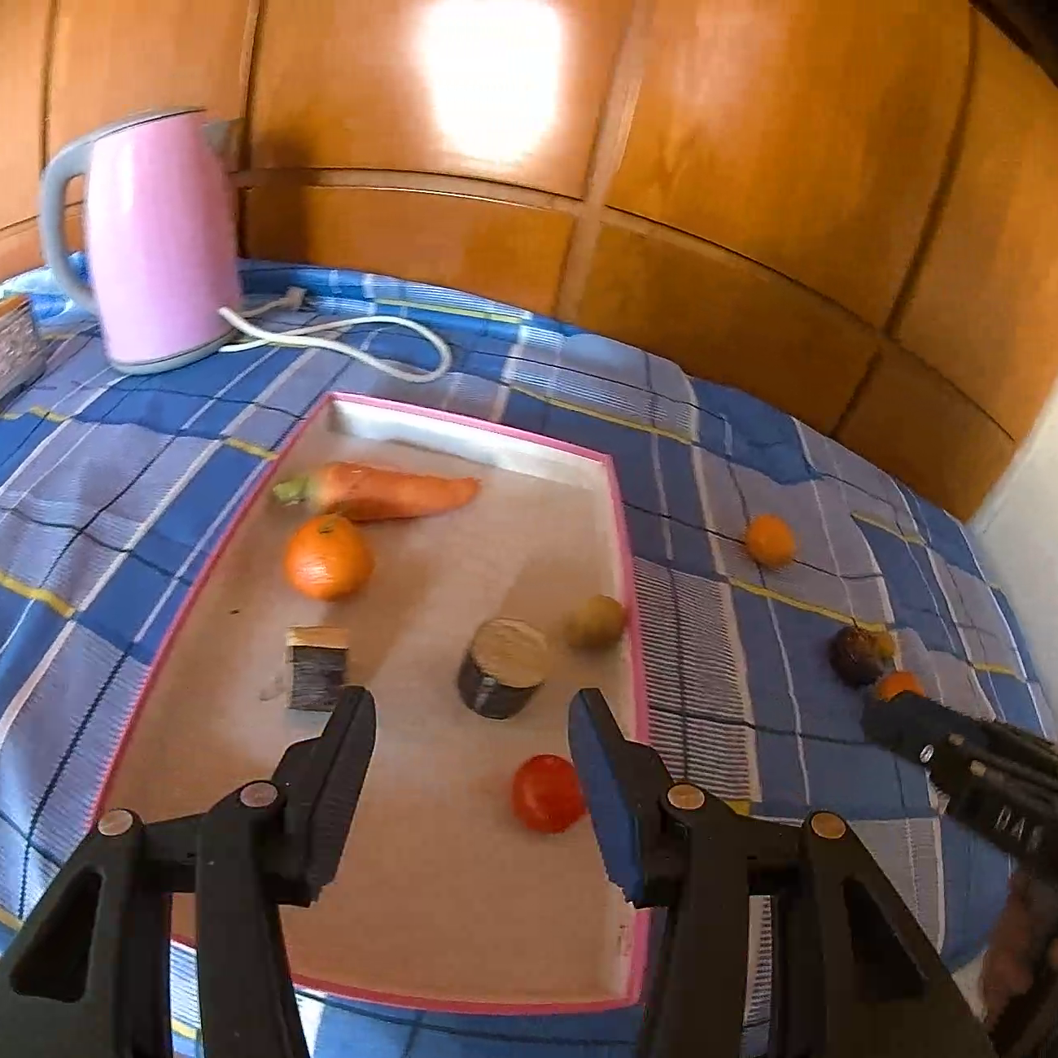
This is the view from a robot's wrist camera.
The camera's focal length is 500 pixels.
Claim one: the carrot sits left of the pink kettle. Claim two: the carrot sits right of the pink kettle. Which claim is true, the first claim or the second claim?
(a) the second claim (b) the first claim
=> a
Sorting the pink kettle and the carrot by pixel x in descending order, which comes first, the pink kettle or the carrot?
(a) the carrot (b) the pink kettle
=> a
